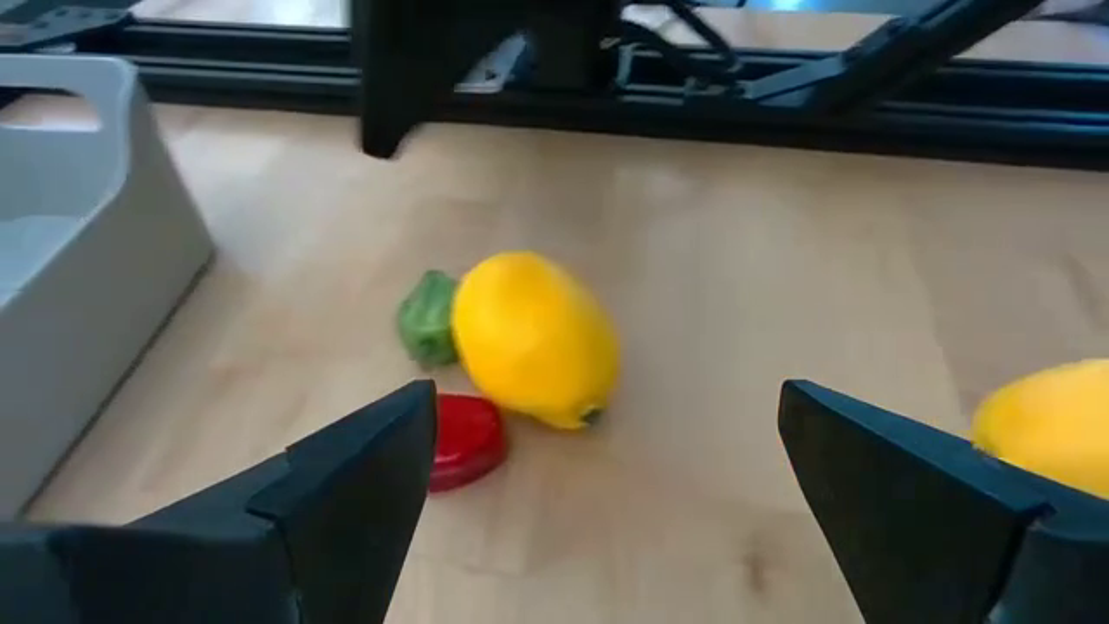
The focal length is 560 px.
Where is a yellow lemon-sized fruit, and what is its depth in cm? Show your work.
Pixel: (538, 347)
Edge pixels: (467, 274), (602, 409)
Span in the image = sqrt((602 - 467)^2 + (409 - 274)^2) = 191 px
Real span: about 6.3 cm
Distance from the camera = focal length * real span / span in the image = 560 * 6.3 / 191 = 18.5 cm
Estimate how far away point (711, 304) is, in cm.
23.3
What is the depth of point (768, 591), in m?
0.160
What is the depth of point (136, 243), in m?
0.212
